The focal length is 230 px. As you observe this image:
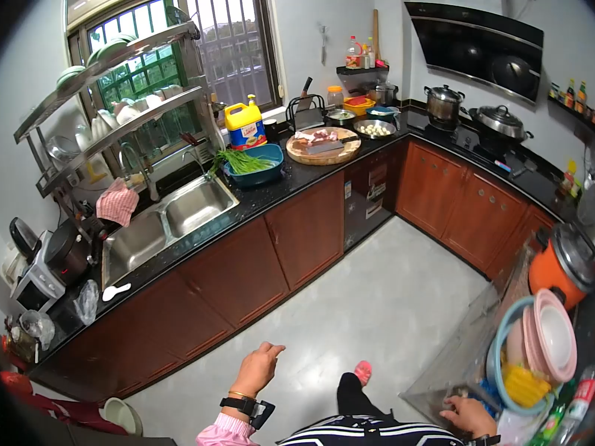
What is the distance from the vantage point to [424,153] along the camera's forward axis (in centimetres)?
124.3

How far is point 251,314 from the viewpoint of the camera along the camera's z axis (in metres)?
1.230

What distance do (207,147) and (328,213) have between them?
2.460 ft

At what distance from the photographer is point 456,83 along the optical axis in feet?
4.152

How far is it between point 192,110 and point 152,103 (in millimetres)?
396

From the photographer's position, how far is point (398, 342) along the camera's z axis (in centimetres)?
107.3

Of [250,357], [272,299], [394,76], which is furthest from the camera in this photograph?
[394,76]

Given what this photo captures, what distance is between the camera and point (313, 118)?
52.16 inches

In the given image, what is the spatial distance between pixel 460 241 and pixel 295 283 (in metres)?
1.127

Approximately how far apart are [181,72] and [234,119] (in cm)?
43.3

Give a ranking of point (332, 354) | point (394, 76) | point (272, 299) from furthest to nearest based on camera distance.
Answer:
point (394, 76)
point (272, 299)
point (332, 354)

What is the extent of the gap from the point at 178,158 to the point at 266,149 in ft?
1.560

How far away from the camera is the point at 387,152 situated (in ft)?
4.019

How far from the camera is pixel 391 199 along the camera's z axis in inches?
65.32

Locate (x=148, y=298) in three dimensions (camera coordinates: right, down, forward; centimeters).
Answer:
(-63.2, 31.6, 78.3)

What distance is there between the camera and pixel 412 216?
62.10 inches

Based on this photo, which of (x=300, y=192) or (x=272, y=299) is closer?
(x=300, y=192)

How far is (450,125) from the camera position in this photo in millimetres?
1161

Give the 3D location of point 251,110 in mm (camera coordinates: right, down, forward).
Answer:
(-251, -588, 1091)

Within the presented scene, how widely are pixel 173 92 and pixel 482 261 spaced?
1.956 metres

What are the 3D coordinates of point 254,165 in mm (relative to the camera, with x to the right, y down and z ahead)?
(-198, -264, 1019)

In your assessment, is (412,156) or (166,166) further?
(412,156)

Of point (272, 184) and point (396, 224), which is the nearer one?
point (272, 184)
